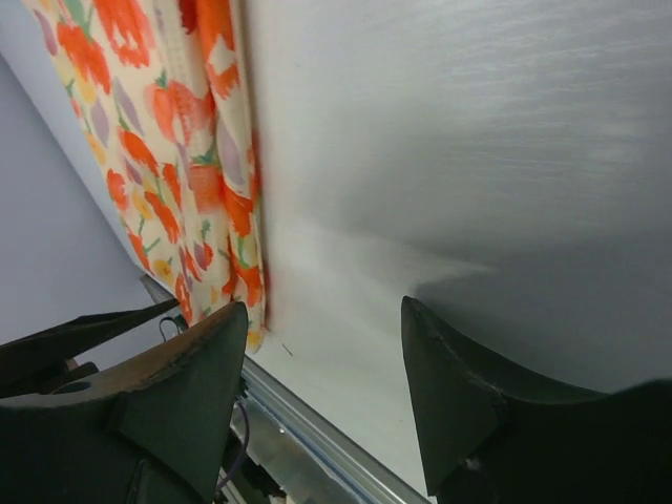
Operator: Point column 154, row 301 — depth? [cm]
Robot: About 83.3 cm
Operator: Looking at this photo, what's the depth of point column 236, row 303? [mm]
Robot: About 137 mm
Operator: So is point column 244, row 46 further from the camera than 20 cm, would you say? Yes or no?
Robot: No
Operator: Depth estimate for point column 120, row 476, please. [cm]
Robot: About 6.5 cm
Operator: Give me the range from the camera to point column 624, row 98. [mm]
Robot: About 65 mm
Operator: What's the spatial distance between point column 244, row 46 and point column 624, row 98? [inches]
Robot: About 4.4 in
